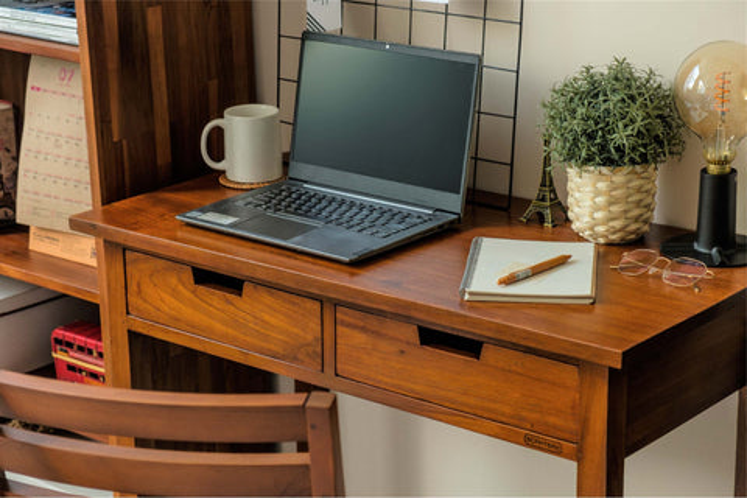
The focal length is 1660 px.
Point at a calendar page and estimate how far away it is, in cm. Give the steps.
Location: (53, 147)
Edge pixels: (52, 227), (55, 59)
Size in pixels = sqrt((55 - 52)^2 + (227 - 59)^2) = 168 px
Physical size ≈ 24.3 cm
Depth = focal length * physical size / size in pixels = 1660 * 24.3 / 168 = 240.1 cm
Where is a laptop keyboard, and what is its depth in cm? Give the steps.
Location: (336, 210)
Edge pixels: (240, 199), (428, 220)
Size in pixels = sqrt((428 - 240)^2 + (220 - 199)^2) = 189 px
Physical size ≈ 24.5 cm
Depth = focal length * physical size / size in pixels = 1660 * 24.5 / 189 = 215.2 cm
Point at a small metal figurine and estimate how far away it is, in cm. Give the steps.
Location: (545, 196)
Edge pixels: (545, 224), (547, 147)
Size in pixels = sqrt((547 - 545)^2 + (224 - 147)^2) = 77 px
Physical size ≈ 10.0 cm
Depth = focal length * physical size / size in pixels = 1660 * 10.0 / 77 = 215.6 cm
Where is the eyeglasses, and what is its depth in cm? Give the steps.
Location: (668, 271)
Edge pixels: (610, 266), (711, 276)
Size in pixels = sqrt((711 - 610)^2 + (276 - 266)^2) = 101 px
Physical size ≈ 12.0 cm
Depth = focal length * physical size / size in pixels = 1660 * 12.0 / 101 = 197.2 cm
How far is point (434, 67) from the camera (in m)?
2.13
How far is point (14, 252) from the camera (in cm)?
250.0
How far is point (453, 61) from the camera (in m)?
2.11
